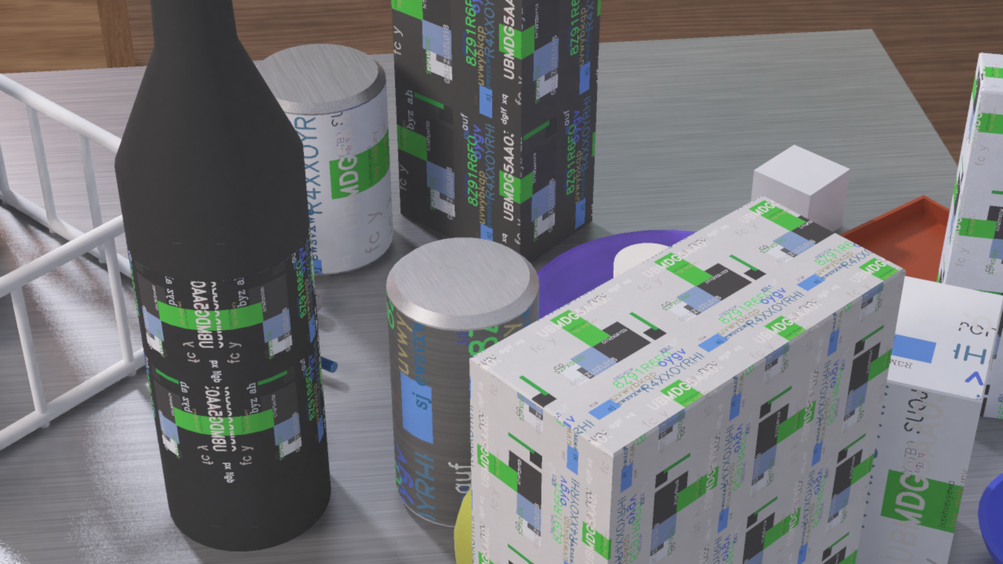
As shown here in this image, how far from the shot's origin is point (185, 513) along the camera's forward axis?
75.3cm

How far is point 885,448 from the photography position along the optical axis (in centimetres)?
66.8

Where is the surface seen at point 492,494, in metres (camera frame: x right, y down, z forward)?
(-0.003, 0.072, 0.564)

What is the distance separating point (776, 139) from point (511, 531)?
0.54m

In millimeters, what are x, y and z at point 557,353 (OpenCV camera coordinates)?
(18, 23, 541)

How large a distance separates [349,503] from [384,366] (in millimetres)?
103

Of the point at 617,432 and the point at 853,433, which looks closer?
the point at 617,432

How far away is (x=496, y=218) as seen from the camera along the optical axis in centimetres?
92.4

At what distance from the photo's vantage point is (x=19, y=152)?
103.6 cm

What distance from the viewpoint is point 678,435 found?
0.52 m

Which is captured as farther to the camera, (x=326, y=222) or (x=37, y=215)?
(x=37, y=215)

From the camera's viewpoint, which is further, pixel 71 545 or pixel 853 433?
pixel 71 545

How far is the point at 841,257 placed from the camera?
23.03 inches

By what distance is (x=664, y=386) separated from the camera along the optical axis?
1.729ft

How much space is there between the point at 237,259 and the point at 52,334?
0.856 ft

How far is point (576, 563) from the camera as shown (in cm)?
54.1

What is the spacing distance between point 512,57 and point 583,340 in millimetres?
339
